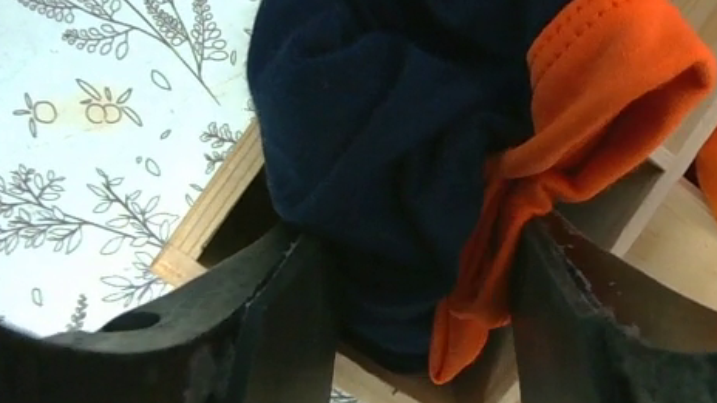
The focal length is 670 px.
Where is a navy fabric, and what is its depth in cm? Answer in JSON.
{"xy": [410, 5], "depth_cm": 10.4}
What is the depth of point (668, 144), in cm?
14.3
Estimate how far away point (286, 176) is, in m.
0.108
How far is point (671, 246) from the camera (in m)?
0.204
